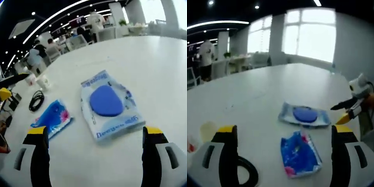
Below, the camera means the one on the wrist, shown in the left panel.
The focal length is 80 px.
[INFO] the dark-blue oval lid at 108,104 physical width (mm): 71
[INFO] the dark-blue oval lid at 108,104 distance to camera (mm): 194
[INFO] Euclidean distance the dark-blue oval lid at 108,104 to the white paper cup at 43,82 (mm): 345
